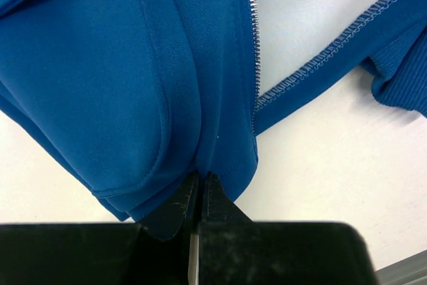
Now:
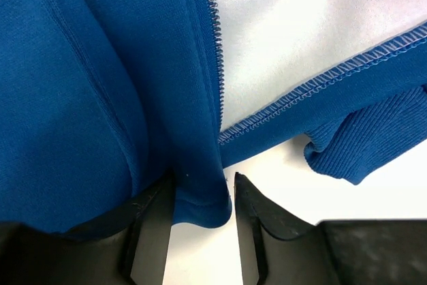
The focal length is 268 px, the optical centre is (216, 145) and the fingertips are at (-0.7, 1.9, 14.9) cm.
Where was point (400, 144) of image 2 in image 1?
out of view
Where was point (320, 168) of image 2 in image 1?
[389, 99]
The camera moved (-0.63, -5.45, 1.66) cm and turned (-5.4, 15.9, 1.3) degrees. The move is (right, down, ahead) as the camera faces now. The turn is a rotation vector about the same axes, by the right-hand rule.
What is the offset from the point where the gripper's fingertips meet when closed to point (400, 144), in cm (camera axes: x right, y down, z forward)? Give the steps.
Match in image 1: out of view, so can't triangulate
Estimated depth ≈ 14.1 cm
Right of the camera = (x − centre x) × depth / focal length = (400 − 216) × 14.1 / 268 = 9.7 cm
Down from the camera = (y − centre y) × depth / focal length = (144 − 145) × 14.1 / 268 = -0.1 cm
From the fingertips = (right, down, depth) − fingertips = (9.7, -0.1, 14.1) − (-0.7, 1.9, 14.9) = (10.4, -2.0, -0.8) cm
Between the fingers? no
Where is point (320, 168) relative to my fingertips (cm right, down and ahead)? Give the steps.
Match in image 1: (389, 99)
Lens distortion: small
Corrected for the turn = (389, 99) rotated by (5.4, -15.9, -1.3) degrees = (299, 77)
Parallax in y = 77 − 168 = -91 px
Pixels from centre = 77 − 145 = -68 px
Depth = (focal length × move down − pixels from centre × move ahead) / parallax = (268 × (-5.45) − (-68) × 1.66) / (-91) = (-1460.6 − (-112.88)) / (-91) = -1347.72 / (-91) = 14.8 cm
Right of the camera = (x − centre x) × depth / focal length = (320 − 216) × 14.8 / 268 = 5.7 cm
Down from the camera = (y − centre y) × depth / focal length = (168 − 145) × 14.8 / 268 = 1.3 cm
From the fingertips = (right, down, depth) − fingertips = (5.7, 1.3, 14.8) − (-0.7, 1.9, 14.9) = (6.4, -0.6, -0.1) cm
Between the fingers? no
